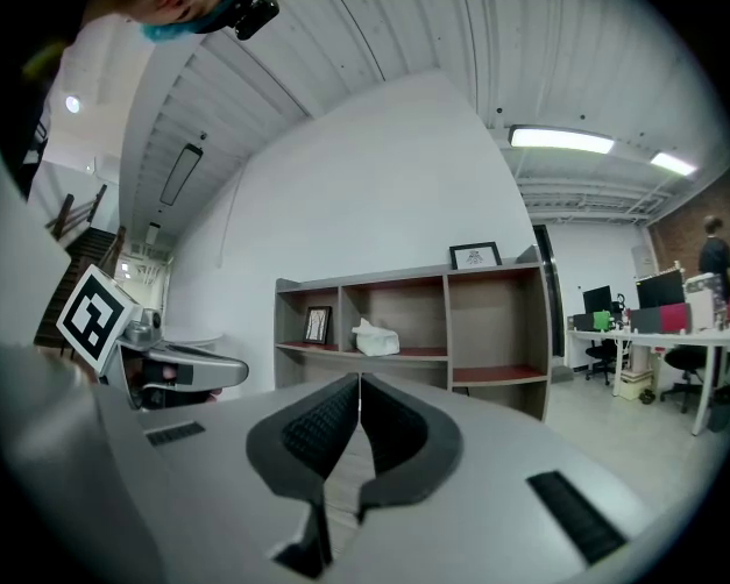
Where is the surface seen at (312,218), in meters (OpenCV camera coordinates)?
(-0.263, -0.372, 0.825)

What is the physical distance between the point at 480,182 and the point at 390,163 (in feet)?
1.287

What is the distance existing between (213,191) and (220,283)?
1.847 meters

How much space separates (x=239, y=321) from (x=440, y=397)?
125.4 cm

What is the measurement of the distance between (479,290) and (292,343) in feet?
2.265

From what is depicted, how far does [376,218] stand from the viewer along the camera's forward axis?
0.672 meters

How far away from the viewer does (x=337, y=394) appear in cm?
7.9

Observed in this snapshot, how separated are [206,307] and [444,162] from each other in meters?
2.014

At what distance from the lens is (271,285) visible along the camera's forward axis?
2.883ft

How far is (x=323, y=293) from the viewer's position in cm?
70.5

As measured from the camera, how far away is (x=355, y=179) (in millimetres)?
750

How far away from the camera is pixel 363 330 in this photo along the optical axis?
0.501m

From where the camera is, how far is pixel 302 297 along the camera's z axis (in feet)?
2.524

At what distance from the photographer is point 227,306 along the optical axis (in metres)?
1.084

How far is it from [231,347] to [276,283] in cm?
76.8

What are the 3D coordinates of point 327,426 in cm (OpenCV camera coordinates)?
(-1.7, 6.2, 6.8)

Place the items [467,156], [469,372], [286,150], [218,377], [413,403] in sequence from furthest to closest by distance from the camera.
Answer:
[286,150] → [467,156] → [469,372] → [218,377] → [413,403]

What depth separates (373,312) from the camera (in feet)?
2.058

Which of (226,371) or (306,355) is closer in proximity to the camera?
(226,371)

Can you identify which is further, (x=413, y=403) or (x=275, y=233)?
(x=275, y=233)

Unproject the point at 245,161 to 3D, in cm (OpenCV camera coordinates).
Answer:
(-139.0, -152.3, 151.4)

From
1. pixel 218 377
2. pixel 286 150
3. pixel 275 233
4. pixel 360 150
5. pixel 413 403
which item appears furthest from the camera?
pixel 286 150

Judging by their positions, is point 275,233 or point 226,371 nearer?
point 226,371
